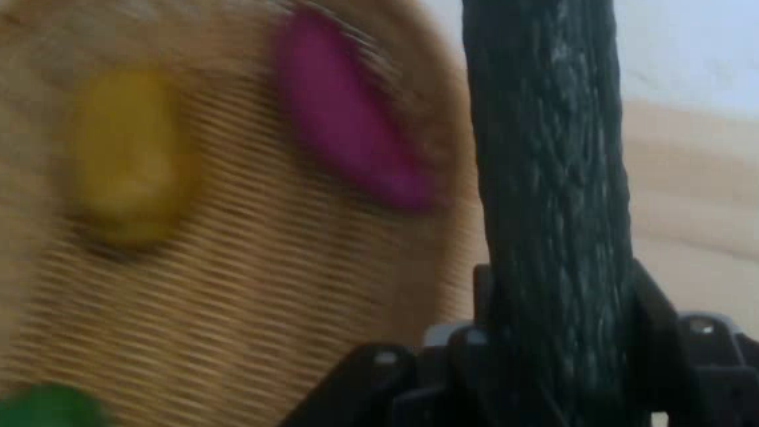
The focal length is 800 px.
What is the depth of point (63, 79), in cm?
41.1
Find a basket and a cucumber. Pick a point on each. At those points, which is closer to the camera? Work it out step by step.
Basket: pixel (226, 295), depth ≈ 37.9 cm
Cucumber: pixel (545, 123), depth ≈ 13.9 cm
Depths: 13.9 < 37.9
Answer: cucumber
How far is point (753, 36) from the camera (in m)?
0.406
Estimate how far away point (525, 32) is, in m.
0.138
